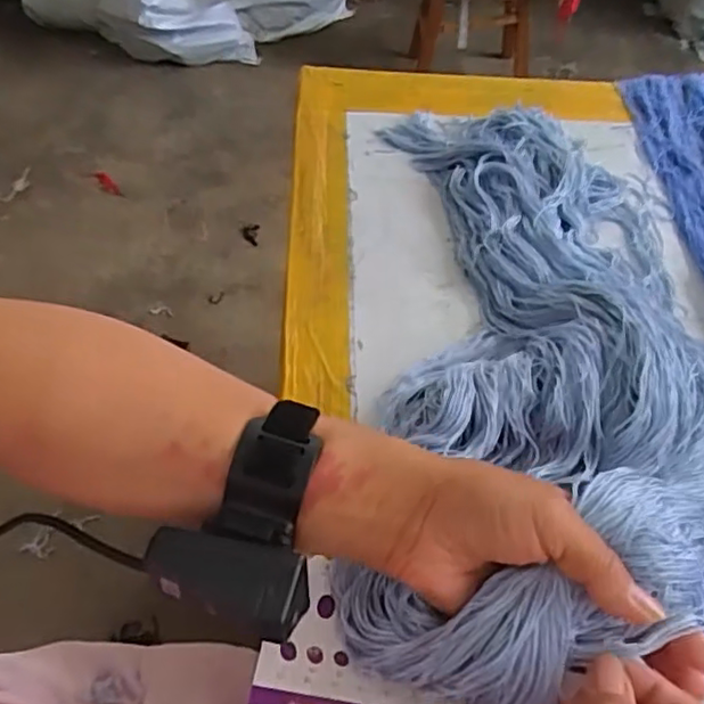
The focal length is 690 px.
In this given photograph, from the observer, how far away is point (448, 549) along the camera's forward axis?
12.35 inches

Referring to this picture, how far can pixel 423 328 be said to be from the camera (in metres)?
0.50

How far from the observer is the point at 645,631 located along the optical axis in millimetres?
307

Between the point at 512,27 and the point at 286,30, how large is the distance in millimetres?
725

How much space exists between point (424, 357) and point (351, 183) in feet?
0.67

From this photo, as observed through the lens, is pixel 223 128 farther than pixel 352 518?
Yes

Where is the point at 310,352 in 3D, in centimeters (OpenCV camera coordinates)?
(-2.8, 0.0, 48.7)

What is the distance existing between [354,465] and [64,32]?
219.4cm

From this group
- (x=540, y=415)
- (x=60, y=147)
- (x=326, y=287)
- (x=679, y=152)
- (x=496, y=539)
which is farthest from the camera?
(x=60, y=147)

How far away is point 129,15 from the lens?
1.74m

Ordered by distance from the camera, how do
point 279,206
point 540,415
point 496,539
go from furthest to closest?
point 279,206 > point 540,415 > point 496,539

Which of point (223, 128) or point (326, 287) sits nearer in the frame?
point (326, 287)

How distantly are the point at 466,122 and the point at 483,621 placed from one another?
49.9 cm

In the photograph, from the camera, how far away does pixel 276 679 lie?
350 mm

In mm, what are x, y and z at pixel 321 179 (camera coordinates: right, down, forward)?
(-26, -154, 603)

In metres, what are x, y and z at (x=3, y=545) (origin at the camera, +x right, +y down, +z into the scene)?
(-0.508, 0.281, 1.063)

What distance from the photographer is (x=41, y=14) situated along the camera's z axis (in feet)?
6.87

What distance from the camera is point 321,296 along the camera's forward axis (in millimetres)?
517

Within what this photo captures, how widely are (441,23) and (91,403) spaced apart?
5.765 feet

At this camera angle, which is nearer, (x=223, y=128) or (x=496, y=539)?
(x=496, y=539)

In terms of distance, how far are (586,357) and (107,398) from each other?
0.887 feet

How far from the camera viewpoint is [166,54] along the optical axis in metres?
1.91

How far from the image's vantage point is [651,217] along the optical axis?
0.59 m
